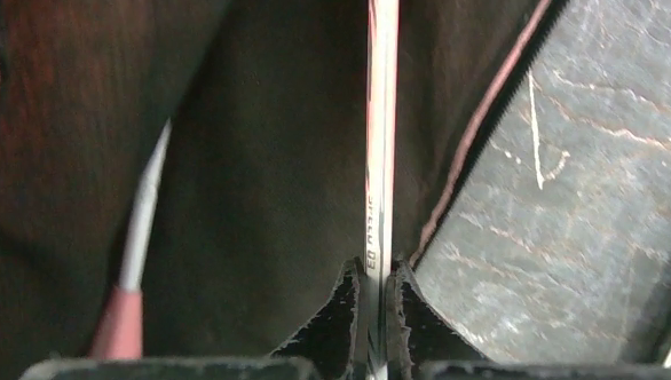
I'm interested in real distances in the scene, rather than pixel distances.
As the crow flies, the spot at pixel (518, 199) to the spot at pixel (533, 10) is 3.9 inches.
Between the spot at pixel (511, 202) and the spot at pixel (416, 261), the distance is 2.5 inches.
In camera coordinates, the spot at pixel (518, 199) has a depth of 10.6 inches.
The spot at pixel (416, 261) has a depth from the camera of 10.7 inches.
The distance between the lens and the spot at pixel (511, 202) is 10.6 inches.
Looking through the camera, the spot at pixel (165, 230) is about 9.8 inches away.
